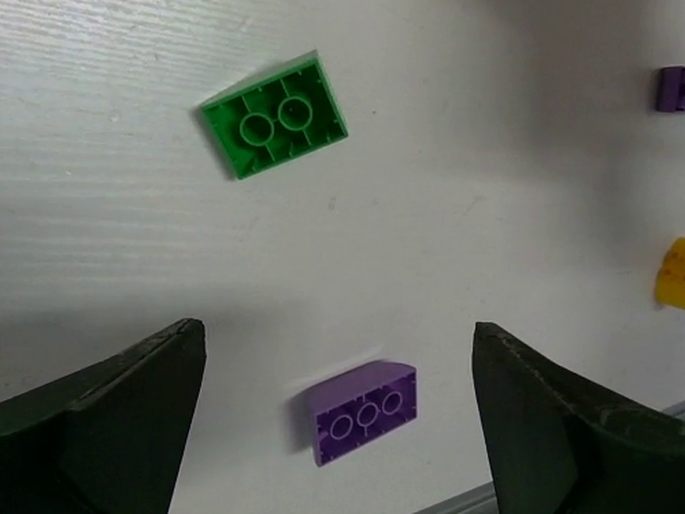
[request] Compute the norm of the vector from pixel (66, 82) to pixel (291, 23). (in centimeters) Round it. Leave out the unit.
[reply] 9
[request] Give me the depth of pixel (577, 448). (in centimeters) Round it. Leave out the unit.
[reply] 8
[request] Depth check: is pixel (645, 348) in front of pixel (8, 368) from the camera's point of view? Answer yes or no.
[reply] no
